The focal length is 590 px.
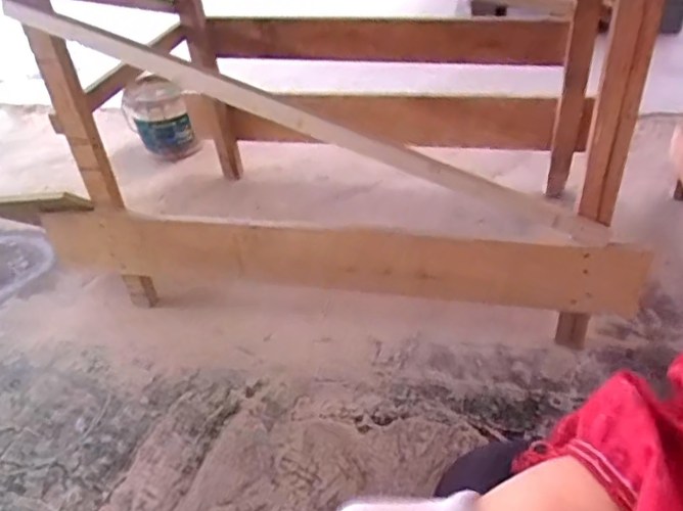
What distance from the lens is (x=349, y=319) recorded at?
3.779ft

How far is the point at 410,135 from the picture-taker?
1431mm

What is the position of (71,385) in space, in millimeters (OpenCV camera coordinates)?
(-503, 242, 1096)

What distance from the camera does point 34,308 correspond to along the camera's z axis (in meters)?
1.269

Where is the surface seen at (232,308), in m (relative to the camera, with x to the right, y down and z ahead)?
(-0.225, 0.109, 1.217)

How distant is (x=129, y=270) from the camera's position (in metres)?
1.174

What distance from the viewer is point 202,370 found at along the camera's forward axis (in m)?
1.101

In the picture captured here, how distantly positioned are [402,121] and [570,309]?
61.7cm

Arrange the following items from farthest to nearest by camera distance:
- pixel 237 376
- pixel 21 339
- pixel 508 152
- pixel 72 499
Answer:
pixel 508 152 → pixel 21 339 → pixel 237 376 → pixel 72 499

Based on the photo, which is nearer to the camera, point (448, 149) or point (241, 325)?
point (241, 325)

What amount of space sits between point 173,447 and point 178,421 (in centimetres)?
5.1

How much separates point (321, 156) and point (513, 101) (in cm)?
47.8

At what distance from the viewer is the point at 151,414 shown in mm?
1032

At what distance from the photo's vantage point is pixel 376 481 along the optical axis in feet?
2.971

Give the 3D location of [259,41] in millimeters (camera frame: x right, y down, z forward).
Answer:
(-191, -496, 1366)

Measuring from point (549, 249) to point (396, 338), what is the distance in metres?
0.358

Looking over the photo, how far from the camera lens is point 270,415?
39.92 inches

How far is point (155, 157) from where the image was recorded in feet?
5.472

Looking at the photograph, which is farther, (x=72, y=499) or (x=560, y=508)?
(x=72, y=499)

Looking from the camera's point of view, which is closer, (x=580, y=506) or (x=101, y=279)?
(x=580, y=506)

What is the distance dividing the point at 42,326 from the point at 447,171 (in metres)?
0.926

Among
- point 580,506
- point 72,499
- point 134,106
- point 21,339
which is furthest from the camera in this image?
point 134,106

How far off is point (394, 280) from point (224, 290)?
1.159 feet
